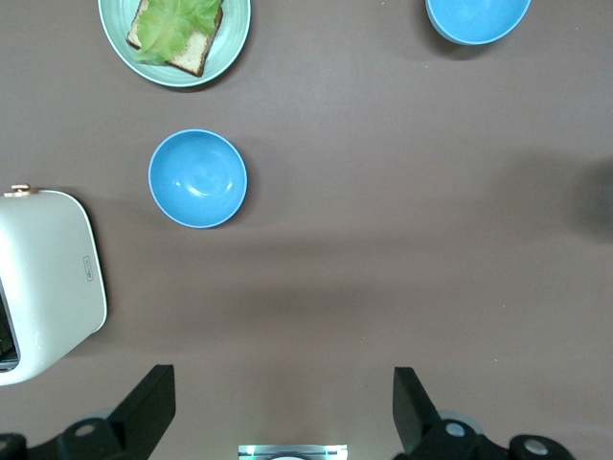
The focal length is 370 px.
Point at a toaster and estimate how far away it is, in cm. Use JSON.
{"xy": [52, 287], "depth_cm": 46.2}
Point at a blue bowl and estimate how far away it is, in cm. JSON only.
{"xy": [196, 170], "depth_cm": 54.5}
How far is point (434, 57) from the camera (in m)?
0.522
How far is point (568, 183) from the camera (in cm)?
56.1
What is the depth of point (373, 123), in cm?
54.1
